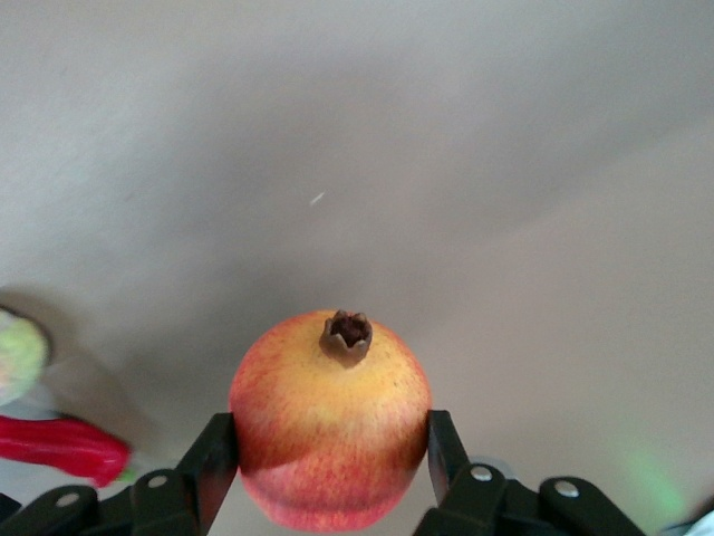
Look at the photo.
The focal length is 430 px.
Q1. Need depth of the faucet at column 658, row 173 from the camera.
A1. Faucet not found

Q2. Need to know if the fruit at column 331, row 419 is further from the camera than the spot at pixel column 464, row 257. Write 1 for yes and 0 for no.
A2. 0

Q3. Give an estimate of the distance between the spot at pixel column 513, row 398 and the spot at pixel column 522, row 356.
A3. About 2 inches

